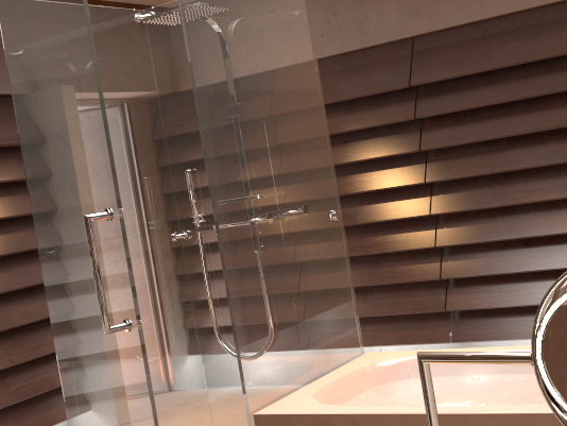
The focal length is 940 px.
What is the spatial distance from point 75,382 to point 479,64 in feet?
9.48

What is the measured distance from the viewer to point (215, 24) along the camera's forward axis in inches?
135

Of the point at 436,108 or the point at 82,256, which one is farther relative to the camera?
the point at 436,108

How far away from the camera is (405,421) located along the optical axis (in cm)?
301

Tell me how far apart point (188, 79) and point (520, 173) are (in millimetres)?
2011

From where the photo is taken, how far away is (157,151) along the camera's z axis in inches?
175

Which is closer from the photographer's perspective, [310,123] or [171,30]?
[310,123]

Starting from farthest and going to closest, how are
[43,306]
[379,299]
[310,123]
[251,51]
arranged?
[379,299] > [43,306] > [310,123] > [251,51]

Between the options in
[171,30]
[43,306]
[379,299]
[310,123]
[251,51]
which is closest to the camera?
[251,51]

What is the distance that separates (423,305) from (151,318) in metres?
1.94

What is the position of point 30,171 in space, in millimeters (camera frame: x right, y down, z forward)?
(-994, -163, 3697)

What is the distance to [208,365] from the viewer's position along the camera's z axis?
453 cm

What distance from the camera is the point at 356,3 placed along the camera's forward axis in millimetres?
5654

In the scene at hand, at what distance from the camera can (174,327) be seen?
441 cm

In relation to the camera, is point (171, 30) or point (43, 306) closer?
point (171, 30)

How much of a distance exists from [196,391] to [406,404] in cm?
137

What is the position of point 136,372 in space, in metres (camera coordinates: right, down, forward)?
(-0.49, 0.53, 3.11)

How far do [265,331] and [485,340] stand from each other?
229cm

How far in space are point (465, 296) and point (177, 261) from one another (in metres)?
1.85

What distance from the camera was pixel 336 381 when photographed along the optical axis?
3661 mm

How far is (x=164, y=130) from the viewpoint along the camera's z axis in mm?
4502

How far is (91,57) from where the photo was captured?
302 centimetres

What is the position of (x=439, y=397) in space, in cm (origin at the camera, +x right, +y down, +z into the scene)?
(57, 68, 345)
